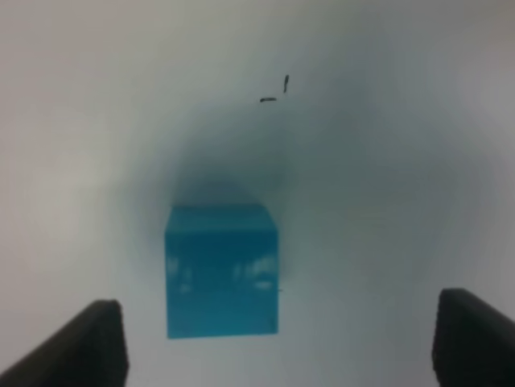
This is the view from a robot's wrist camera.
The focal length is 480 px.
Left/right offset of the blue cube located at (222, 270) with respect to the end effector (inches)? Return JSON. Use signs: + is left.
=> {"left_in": 0.6}
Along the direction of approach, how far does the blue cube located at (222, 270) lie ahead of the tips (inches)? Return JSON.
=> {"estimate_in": 1.9}
